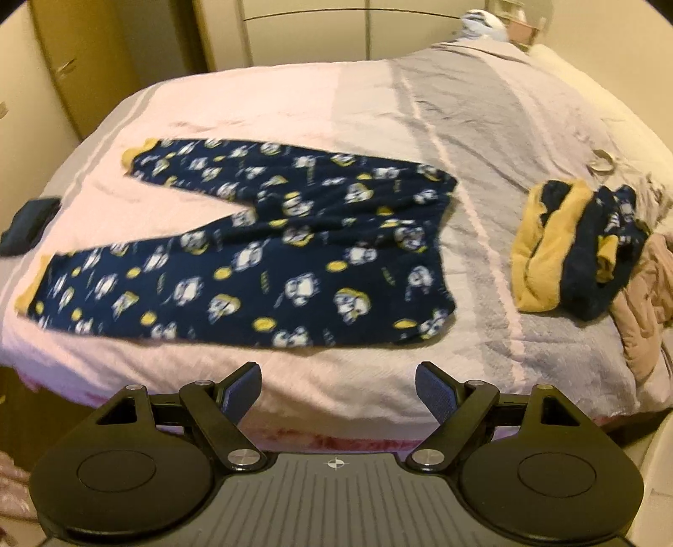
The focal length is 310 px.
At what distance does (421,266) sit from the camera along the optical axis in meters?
0.476

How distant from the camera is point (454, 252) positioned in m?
0.519

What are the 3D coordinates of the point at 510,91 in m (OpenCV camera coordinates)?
(0.548, -0.619, 0.681)

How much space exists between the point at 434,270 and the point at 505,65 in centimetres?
91.2

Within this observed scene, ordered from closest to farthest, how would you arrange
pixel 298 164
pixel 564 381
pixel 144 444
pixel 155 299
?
pixel 144 444, pixel 564 381, pixel 155 299, pixel 298 164

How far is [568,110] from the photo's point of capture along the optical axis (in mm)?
605

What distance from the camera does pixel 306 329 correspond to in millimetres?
442

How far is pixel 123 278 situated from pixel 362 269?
45.3 centimetres

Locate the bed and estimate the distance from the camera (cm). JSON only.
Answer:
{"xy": [442, 110], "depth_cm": 76.8}

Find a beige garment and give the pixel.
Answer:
(647,303)

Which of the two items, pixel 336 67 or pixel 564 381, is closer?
pixel 564 381

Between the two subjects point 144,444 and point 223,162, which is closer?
point 144,444

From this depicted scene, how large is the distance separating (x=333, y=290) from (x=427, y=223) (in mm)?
208

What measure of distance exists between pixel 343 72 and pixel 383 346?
1159mm

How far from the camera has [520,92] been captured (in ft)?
2.189

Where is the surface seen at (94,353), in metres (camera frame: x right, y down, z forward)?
(-0.426, 0.105, 0.444)

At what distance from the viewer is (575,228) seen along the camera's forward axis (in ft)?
1.438

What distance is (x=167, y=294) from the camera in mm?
489

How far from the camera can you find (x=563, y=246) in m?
0.409
